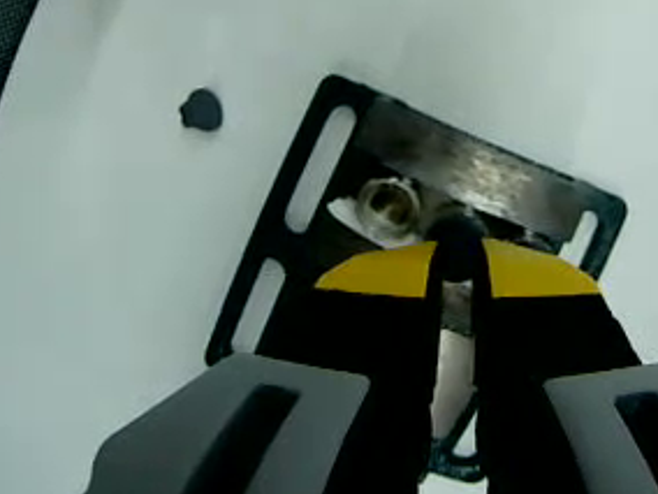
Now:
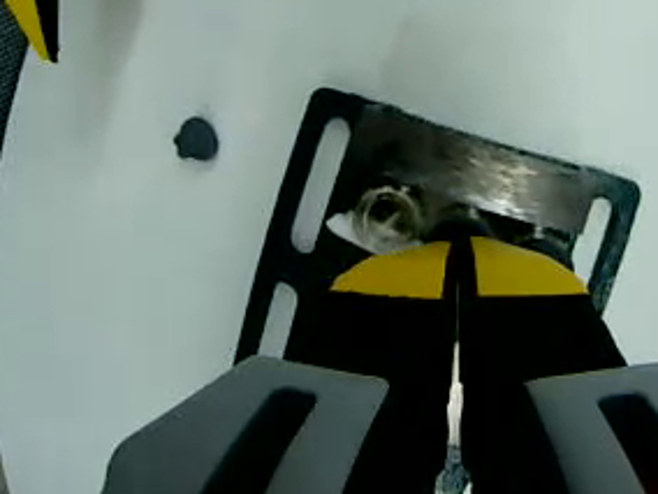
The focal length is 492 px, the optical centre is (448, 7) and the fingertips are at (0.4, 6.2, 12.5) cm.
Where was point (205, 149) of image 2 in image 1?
[209, 121]
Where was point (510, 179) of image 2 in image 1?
[508, 183]
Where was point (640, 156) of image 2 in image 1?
[629, 172]
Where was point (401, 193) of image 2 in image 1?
[404, 186]
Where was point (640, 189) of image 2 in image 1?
[626, 206]
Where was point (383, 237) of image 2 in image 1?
[380, 226]
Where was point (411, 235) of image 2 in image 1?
[407, 228]
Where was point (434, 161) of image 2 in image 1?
[438, 157]
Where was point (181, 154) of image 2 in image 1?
[185, 123]
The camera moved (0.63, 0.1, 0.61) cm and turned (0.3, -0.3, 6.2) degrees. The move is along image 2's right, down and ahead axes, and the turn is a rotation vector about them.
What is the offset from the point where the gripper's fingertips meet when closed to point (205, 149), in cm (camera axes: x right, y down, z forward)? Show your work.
In image 1: (209, 121)
Lens distortion: too large to triangulate
Depth by eye ≈ 17.5 cm
Right of the camera ≈ -9.8 cm
Down from the camera ≈ 5.7 cm
From the fingertips = (right, down, depth) - fingertips = (-9.8, 5.7, 17.5) - (0.4, 6.2, 12.5) = (-10.2, -0.5, 5.0) cm
Is that point where the fingertips would close? no
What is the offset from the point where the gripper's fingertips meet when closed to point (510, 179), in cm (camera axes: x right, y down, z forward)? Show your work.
In image 1: (508, 183)
Lens distortion: small
Without the rotation = (508, 183) rotated by (-0.3, 0.3, -6.2) degrees = (530, 178)
Disparity in x = 530 - 510 = 20 px
Pixels from centre = 530 - 448 = 82 px
Depth = (focal length * move right - pixels from centre * move ahead) / disparity = (492 * 0.63 - 82 * 0.61) / 20 = (309.96 - 50.02) / 20 = 259.94 / 20 = 13.0 cm
Right of the camera ≈ 1.7 cm
Down from the camera ≈ 4.8 cm
From the fingertips = (right, down, depth) - fingertips = (1.7, 4.8, 13.0) - (0.4, 6.2, 12.5) = (1.3, -1.4, 0.5) cm
Is that point where the fingertips would close? maybe
